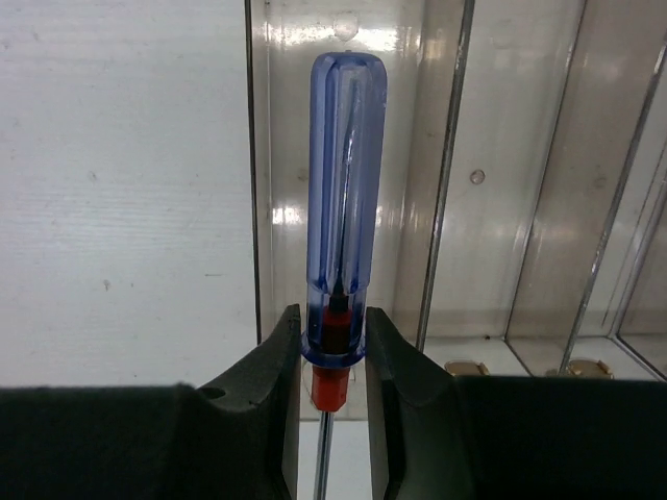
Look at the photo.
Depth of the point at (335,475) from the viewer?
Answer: 31.9 cm
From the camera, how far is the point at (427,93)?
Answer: 20.9 cm
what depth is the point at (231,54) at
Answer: 19.8 cm
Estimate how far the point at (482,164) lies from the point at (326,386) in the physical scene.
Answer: 15.6 cm
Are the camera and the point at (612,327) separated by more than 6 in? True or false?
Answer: true
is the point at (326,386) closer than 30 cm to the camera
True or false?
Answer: true
